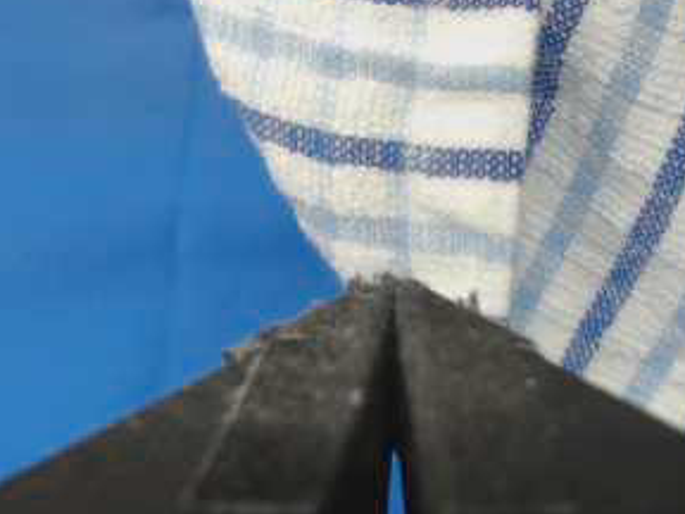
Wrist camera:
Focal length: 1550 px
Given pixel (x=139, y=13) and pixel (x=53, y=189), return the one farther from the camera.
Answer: Pixel (x=139, y=13)
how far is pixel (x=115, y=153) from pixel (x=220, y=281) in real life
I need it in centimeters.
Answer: Approx. 9.9 centimetres
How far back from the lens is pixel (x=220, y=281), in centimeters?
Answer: Approx. 58.7 centimetres
